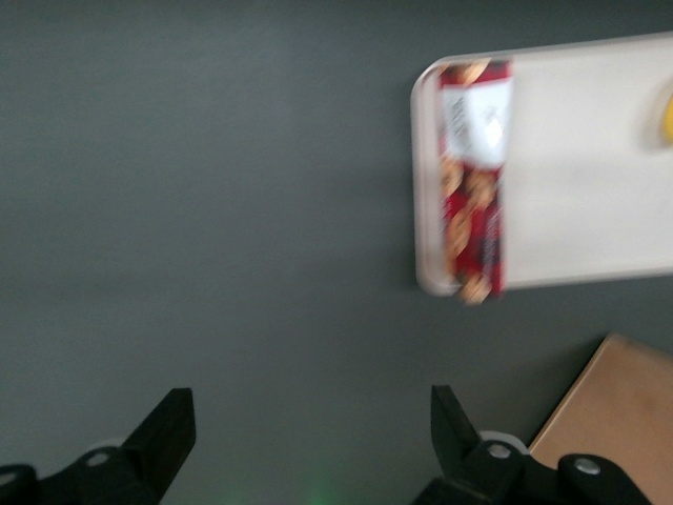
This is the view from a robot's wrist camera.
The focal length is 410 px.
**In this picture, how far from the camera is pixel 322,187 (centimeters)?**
I'd say 47.2 centimeters.

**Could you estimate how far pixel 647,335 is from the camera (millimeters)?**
The camera is 543 millimeters from pixel 647,335.

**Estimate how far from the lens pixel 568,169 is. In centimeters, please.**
46.7 centimeters or so.

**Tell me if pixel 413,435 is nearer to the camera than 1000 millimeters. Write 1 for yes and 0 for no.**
1

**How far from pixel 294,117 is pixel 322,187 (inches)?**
Best guess: 3.3 inches.

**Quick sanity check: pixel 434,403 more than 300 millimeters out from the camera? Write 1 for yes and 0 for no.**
0

